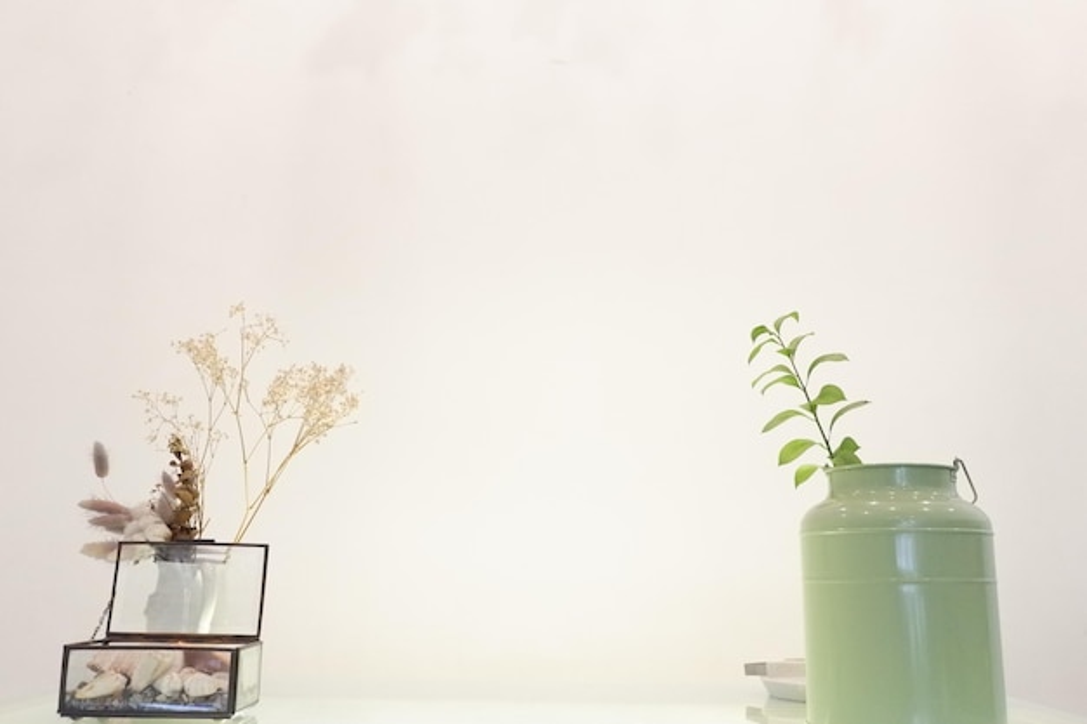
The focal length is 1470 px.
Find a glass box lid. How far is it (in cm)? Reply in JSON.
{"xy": [188, 591], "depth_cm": 124.4}
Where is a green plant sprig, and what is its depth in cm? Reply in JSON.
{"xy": [810, 400], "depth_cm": 123.6}
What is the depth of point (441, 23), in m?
1.77
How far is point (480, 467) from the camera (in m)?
1.62
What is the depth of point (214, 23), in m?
1.77
